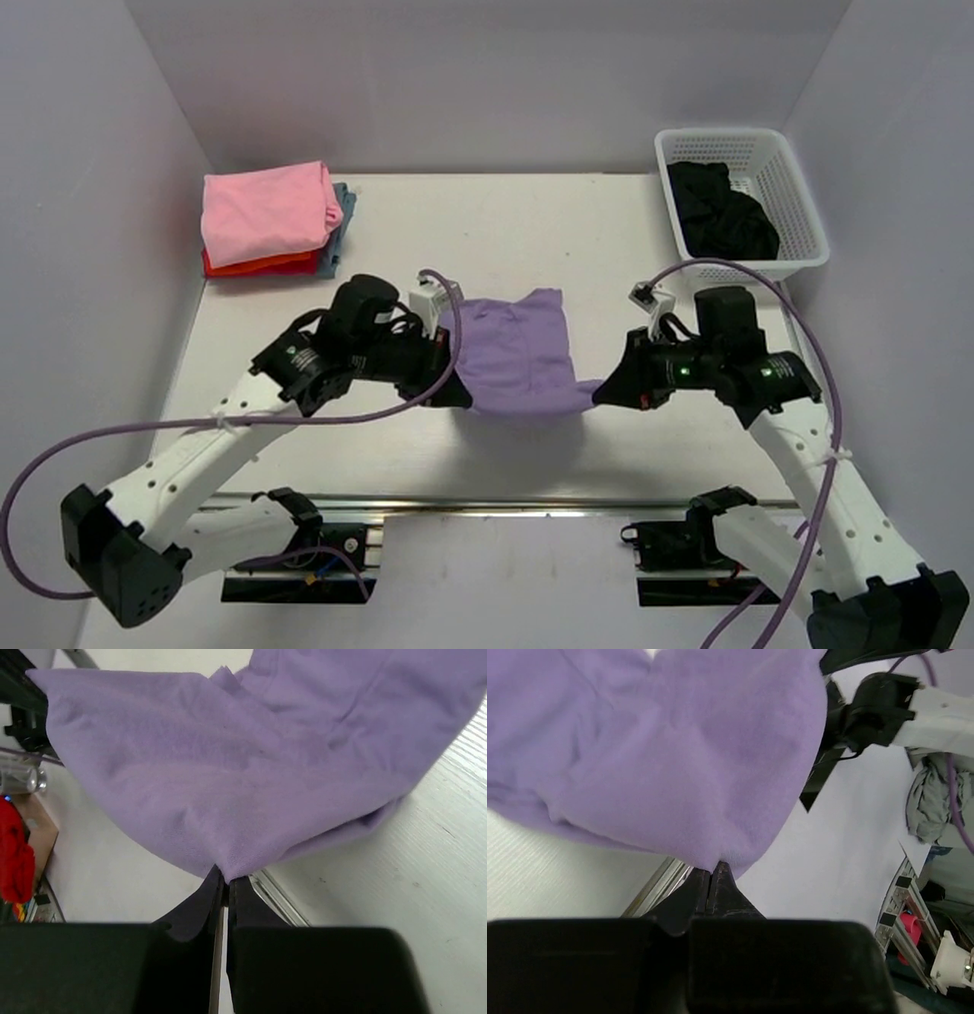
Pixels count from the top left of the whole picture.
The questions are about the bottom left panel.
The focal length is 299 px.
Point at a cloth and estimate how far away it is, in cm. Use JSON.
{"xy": [251, 755], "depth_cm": 27.4}
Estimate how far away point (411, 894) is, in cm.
25.9
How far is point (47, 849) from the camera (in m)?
0.723
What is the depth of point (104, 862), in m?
0.576
